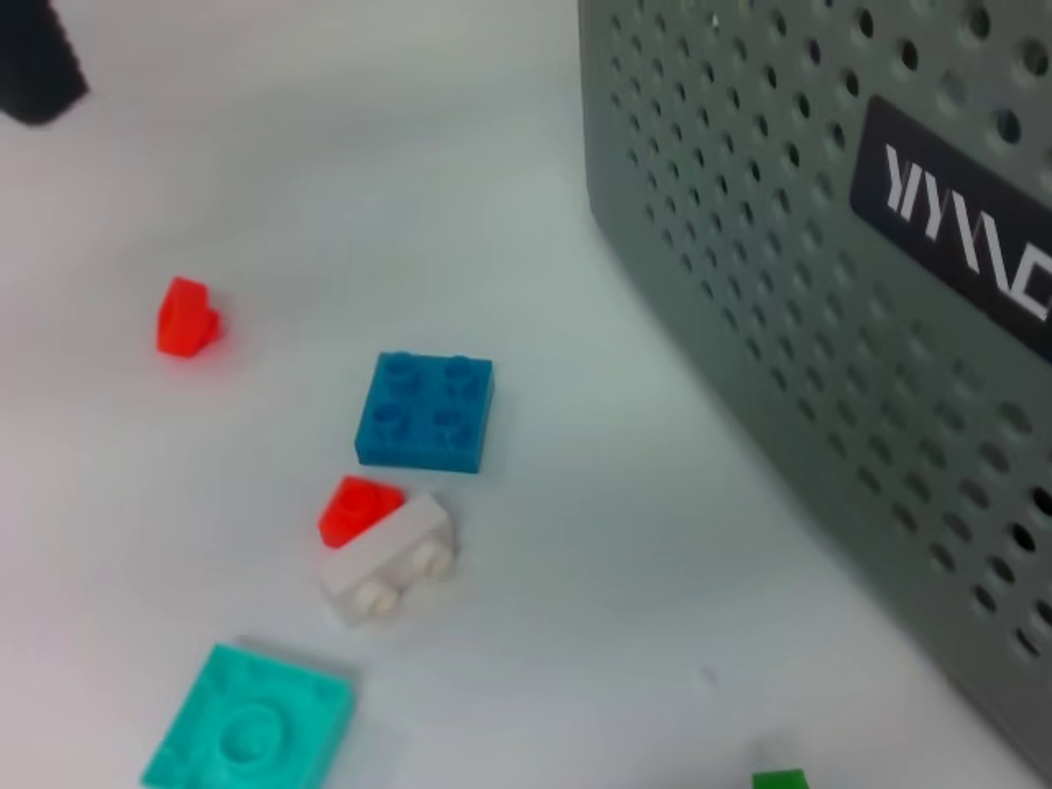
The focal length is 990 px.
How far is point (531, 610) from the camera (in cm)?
22.8
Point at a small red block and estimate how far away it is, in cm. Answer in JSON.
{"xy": [359, 502], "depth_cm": 23.7}
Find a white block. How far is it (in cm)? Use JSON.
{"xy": [406, 549], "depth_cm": 22.7}
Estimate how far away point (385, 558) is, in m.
0.224
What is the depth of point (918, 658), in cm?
21.5
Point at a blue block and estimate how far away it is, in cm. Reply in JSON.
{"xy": [424, 411], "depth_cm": 25.5}
